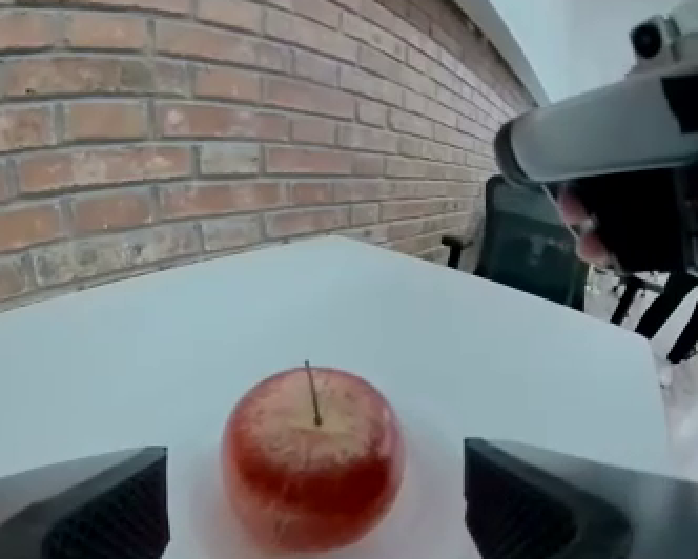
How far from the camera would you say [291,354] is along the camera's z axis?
27.1 centimetres

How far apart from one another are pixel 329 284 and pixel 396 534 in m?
0.321

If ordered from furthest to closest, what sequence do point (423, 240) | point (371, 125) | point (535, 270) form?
point (535, 270)
point (423, 240)
point (371, 125)

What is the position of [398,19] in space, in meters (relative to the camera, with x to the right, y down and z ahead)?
(0.126, -0.626, 0.653)

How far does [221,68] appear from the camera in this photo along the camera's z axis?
1.315 ft

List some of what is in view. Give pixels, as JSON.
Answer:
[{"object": "red apple", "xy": [312, 454]}]

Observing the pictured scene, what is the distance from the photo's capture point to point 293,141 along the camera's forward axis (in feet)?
1.770

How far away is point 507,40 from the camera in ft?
3.136

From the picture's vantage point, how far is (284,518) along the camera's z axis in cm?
8.8

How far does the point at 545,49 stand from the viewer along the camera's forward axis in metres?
1.297

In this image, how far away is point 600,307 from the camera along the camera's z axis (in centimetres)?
238.7

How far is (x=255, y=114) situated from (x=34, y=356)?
445 millimetres

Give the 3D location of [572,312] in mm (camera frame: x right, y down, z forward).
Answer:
(319, 42, 403)

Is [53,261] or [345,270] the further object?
[345,270]

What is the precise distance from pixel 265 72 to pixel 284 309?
0.392 metres

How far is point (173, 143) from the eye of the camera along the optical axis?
1.262ft

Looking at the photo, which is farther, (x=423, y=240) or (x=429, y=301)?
(x=423, y=240)

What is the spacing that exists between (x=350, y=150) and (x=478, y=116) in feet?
2.634
